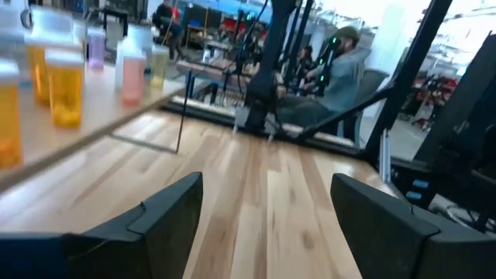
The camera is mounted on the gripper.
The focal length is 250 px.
Where is the bottle seen at (x=64, y=61) left-right relative to the gripper fingers, and how far? Spell it out.
sixteen centimetres left
After going 7 centimetres forward, am I still short of the bottle seen at (x=64, y=61)? (yes/no)
yes
